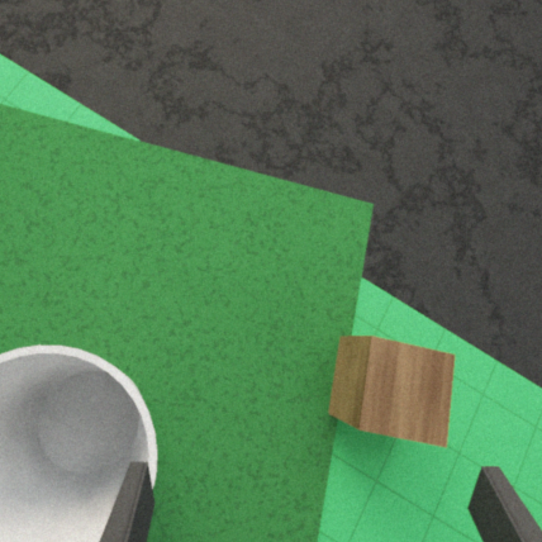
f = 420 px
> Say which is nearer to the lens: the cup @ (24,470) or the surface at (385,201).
cup @ (24,470)
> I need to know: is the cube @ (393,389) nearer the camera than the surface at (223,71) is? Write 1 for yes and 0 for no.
1
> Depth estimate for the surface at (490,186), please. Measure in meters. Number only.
1.30
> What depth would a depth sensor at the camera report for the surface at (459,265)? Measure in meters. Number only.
1.24
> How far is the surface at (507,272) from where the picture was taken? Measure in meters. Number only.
1.27
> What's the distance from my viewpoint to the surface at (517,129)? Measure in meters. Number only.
1.36
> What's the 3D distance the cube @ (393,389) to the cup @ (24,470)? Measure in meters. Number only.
0.20
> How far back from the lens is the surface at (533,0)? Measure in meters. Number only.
1.46
